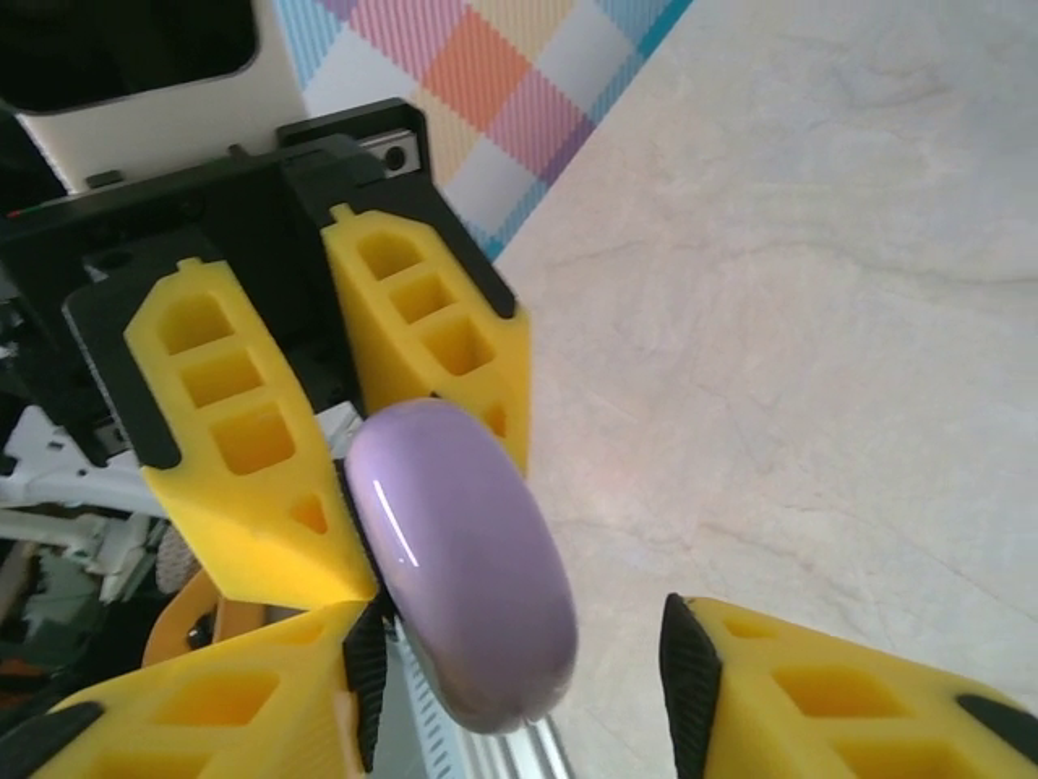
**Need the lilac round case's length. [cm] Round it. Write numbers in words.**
five centimetres

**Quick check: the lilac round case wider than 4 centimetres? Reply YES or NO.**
NO

